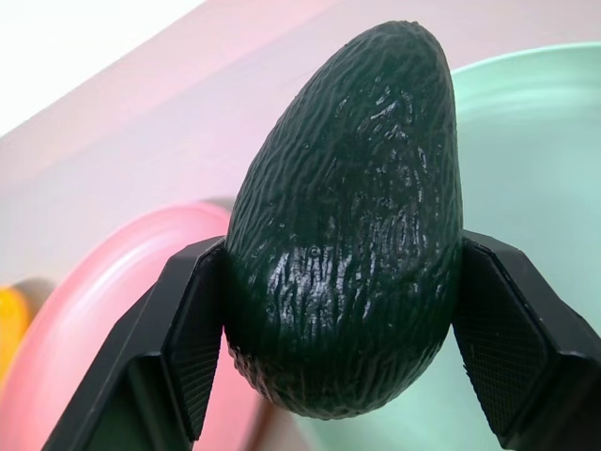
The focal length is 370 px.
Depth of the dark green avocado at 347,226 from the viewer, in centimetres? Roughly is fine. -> 7 cm
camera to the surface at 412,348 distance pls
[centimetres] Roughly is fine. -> 7 cm
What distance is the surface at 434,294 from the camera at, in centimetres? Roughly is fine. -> 7 cm
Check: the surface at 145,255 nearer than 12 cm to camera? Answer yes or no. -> no
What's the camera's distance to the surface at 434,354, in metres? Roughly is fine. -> 0.08 m
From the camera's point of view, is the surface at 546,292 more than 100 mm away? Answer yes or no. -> no
